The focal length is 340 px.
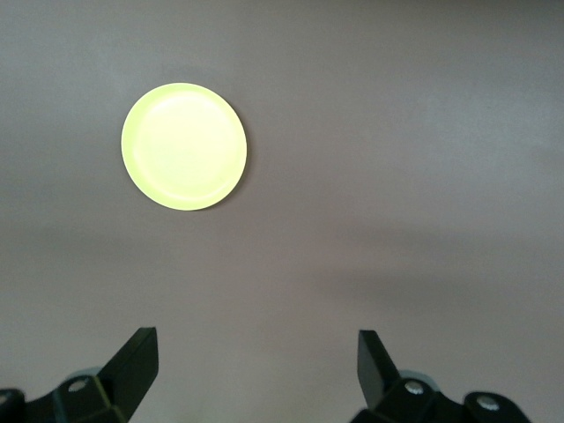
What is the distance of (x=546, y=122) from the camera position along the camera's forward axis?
50.9cm

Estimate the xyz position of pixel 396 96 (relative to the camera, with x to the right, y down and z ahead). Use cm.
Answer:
(16.5, -17.2, 50.1)

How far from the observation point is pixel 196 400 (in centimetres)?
59.9

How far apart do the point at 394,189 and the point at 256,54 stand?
289 mm

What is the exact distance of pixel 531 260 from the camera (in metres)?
0.549

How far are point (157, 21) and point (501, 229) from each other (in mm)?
610

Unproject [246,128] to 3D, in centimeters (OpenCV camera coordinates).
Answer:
(-5.7, -12.7, 51.0)

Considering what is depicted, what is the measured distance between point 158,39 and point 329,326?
51.6cm

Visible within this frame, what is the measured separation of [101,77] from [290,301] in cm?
44.7

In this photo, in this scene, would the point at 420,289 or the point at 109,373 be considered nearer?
the point at 109,373

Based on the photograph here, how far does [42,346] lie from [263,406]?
15.52 inches

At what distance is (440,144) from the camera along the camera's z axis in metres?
0.515

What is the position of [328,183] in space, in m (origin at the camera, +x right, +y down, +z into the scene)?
(0.068, -0.045, 0.525)

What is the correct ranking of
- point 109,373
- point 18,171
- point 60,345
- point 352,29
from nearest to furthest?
point 109,373 → point 352,29 → point 18,171 → point 60,345

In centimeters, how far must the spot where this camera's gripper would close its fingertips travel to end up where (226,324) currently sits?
43.4

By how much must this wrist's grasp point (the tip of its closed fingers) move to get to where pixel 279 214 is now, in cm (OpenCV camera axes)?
(0.4, -5.7, 37.1)

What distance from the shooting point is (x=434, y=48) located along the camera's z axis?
19.28 inches

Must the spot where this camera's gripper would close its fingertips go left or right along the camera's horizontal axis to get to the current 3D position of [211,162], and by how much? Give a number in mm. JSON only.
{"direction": "left", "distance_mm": 99}

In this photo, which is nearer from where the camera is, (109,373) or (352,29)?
(109,373)

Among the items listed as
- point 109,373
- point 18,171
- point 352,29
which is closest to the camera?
point 109,373

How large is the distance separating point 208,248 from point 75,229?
0.214m

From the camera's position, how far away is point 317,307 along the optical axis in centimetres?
56.4

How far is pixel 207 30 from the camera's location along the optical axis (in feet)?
1.589

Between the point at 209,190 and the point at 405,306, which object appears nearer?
the point at 209,190

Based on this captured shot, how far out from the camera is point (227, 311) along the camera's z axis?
56.6 centimetres

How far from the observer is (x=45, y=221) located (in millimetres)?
536

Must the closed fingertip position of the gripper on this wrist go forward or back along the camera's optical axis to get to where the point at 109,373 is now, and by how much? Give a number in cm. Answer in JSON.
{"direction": "back", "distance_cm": 5.0}
